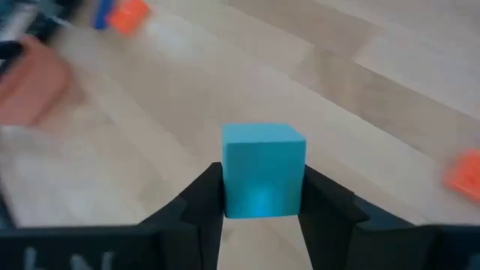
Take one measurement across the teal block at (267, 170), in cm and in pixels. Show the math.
True span ≈ 2.9 cm
Opposite edges: (223, 170), (304, 170)
Apparent span = 304 - 223 = 81 px
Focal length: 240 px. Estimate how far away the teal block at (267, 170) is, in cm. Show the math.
Depth = focal length · true span / apparent span = 240 · 2.9 / 81 = 8.6 cm
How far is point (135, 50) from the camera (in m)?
0.40
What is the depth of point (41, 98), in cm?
40.6
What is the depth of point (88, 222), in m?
0.34
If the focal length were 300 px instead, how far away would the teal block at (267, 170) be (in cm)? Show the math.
Depth = focal length · true span / apparent span = 300 · 2.9 / 81 = 10.7 cm
